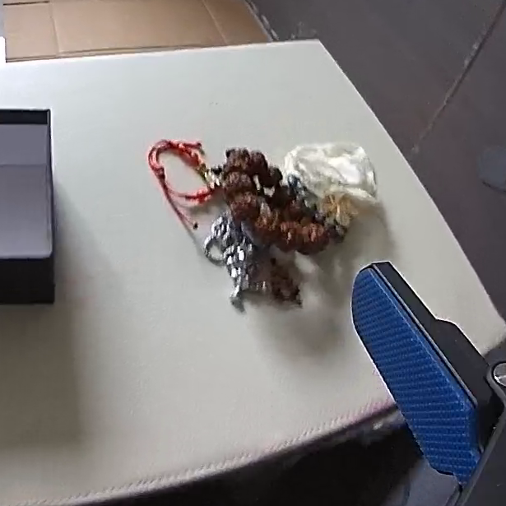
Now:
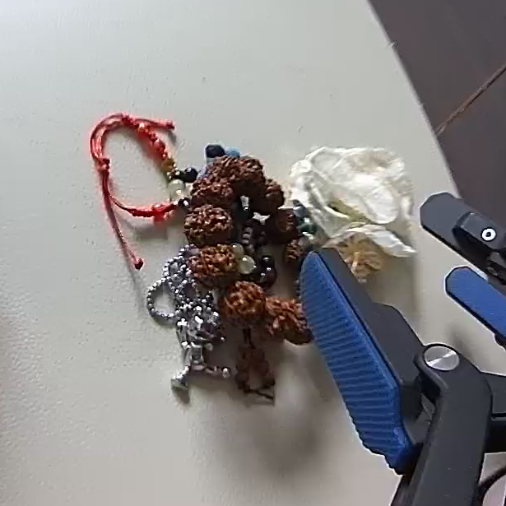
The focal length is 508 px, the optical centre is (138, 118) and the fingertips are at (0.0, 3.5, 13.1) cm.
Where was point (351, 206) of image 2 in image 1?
[329, 175]
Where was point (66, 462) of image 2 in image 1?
[169, 360]
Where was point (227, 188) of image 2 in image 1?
[243, 164]
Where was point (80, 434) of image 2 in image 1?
[175, 340]
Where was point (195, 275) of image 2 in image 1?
[233, 230]
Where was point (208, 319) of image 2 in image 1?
[246, 255]
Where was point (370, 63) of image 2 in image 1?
[335, 90]
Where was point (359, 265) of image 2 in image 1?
[342, 216]
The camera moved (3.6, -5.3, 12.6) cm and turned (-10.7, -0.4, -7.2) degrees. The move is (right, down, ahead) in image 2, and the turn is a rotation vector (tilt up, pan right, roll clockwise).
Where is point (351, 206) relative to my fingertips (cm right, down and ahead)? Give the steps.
Same point in image 1: (329, 175)
Lens distortion: significant, but it mostly cancels in the depth
Without the rotation = (329, 175) rotated by (10.7, 0.4, 7.2) degrees = (329, 104)
Shift in y = 104 - 206 = -102 px
Pixels from centre = 104 - 118 = -14 px
Depth = (focal length × move down - pixels from centre × move ahead) / shift = (508 × (-5.3) - (-14) × 12.6) / (-102) = (-2692.4 - (-176.4)) / (-102) = -2516 / (-102) = 24.7 cm
Right of the camera ≈ 11.1 cm
Down from the camera ≈ 4.6 cm
Offset = (right, down, depth) - fingertips = (11.1, 4.6, 24.7) - (0.0, 3.5, 13.1) = (11.1, 1.1, 11.6) cm
Would closing now pinch that exact spot? no
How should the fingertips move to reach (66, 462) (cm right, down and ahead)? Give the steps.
Same point in image 1: (169, 360)
Lens distortion: too large to triangulate
Depth by eye ≈ 17.4 cm
Right of the camera ≈ -3.0 cm
Down from the camera ≈ 14.3 cm
Offset = (right, down, depth) - fingertips = (-3.0, 14.3, 17.4) - (0.0, 3.5, 13.1) = (-3.0, 10.8, 4.3) cm
Would closing now pinch that exact spot? no
